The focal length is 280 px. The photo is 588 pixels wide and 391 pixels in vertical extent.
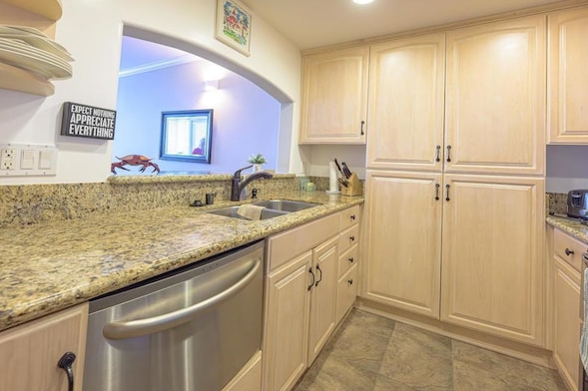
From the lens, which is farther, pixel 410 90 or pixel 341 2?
pixel 410 90

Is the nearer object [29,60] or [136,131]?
[29,60]

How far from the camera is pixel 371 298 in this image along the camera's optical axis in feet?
7.31

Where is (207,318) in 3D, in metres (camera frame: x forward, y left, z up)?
(0.82, 0.26, -0.37)

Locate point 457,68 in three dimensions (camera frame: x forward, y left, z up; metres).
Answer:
(1.96, -1.15, 0.89)

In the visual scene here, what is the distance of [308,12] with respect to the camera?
1923 millimetres

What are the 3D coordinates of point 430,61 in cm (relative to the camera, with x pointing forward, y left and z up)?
(205, -100, 98)

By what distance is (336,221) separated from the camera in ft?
5.89

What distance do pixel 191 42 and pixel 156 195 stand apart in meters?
0.84

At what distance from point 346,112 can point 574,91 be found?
1.42 metres

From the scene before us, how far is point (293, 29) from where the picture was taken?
217 centimetres

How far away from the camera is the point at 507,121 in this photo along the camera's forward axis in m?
1.81

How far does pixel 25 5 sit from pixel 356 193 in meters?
2.14

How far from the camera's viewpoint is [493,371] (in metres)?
1.65

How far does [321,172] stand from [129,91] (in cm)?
330

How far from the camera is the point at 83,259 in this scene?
65cm

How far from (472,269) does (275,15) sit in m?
2.24

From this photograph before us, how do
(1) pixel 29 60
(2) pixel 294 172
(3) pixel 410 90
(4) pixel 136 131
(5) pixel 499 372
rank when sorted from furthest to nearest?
(4) pixel 136 131 > (2) pixel 294 172 > (3) pixel 410 90 > (5) pixel 499 372 > (1) pixel 29 60

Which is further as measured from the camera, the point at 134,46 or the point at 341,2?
the point at 134,46

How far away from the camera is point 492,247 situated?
1851 mm

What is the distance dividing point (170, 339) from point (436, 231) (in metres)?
1.88

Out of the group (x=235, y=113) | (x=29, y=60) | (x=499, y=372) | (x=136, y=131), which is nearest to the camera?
(x=29, y=60)

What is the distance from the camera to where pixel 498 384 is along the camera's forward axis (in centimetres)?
154
